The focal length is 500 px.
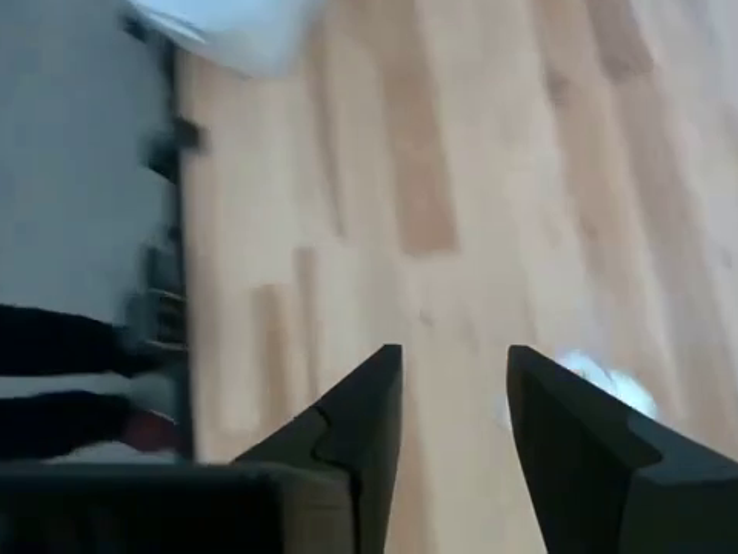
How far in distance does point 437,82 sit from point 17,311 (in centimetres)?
88.0

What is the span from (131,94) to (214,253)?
135.4 centimetres

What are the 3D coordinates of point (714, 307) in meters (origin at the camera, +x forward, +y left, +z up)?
(0.324, -0.239, -0.021)

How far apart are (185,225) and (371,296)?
0.18 meters

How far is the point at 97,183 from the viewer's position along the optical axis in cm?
150.5

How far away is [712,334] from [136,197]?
4.811 feet

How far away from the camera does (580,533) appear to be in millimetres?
68

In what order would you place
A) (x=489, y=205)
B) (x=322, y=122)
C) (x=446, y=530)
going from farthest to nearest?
(x=322, y=122) → (x=489, y=205) → (x=446, y=530)

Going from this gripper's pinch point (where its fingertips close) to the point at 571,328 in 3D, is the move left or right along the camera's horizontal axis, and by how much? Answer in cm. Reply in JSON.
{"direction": "right", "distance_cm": 12.6}

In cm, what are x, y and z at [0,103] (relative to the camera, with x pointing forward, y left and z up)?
(168.7, 117.7, 55.5)

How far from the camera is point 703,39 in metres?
0.36

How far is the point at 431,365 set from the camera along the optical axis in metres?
0.37

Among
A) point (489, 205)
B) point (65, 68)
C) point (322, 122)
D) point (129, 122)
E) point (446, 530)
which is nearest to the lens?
point (446, 530)

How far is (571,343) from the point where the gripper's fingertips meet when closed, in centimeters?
26.8

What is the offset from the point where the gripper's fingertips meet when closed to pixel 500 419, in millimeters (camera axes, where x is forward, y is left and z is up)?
(239, -74, -82)

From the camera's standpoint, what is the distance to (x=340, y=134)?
0.43 m

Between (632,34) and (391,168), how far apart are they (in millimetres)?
220

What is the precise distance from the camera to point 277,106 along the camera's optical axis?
1.486ft

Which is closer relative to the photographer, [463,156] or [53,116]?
[463,156]

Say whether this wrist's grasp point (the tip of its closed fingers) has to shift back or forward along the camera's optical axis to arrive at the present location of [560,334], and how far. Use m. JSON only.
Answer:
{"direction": "forward", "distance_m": 0.239}

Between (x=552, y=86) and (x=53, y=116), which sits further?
(x=53, y=116)

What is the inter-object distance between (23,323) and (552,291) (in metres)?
0.94

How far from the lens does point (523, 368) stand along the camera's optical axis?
3.52 inches

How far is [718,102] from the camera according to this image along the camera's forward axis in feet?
1.15

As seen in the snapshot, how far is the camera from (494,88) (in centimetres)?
40.1

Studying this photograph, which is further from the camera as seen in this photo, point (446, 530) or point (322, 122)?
point (322, 122)

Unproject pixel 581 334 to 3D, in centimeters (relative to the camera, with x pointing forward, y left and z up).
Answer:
(34.3, -15.2, -4.1)
